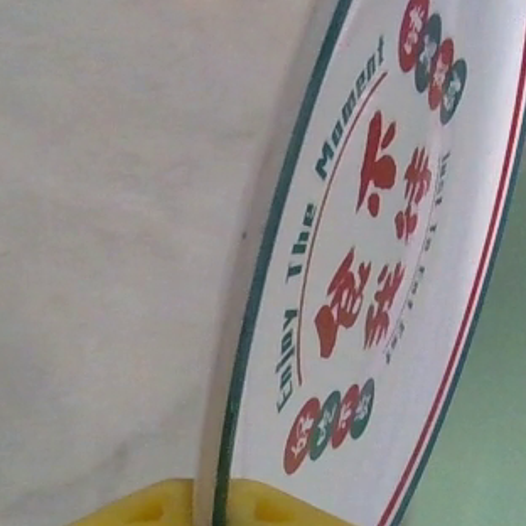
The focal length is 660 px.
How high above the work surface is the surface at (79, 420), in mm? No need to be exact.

0

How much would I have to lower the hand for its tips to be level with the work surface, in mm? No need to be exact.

191

